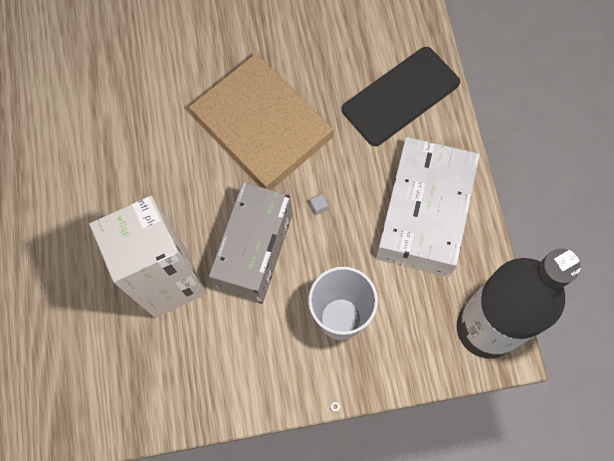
[request] Give the depth of the box at pixel (x=252, y=243) relative to the camera.
a: 129.4 centimetres
b: 87.0 centimetres
[reply] b
[request] Where along the depth axis is the cube at pixel (x=318, y=204), counting from the camera?
a: 93.9 centimetres
b: 43.1 centimetres
[reply] a
[request] What's the as-the-crow-flies distance from the phone at pixel (x=400, y=96) to the cube at pixel (x=318, y=204)?
a: 11.3 centimetres
b: 19.2 centimetres
c: 56.1 centimetres
d: 32.8 centimetres
[reply] b
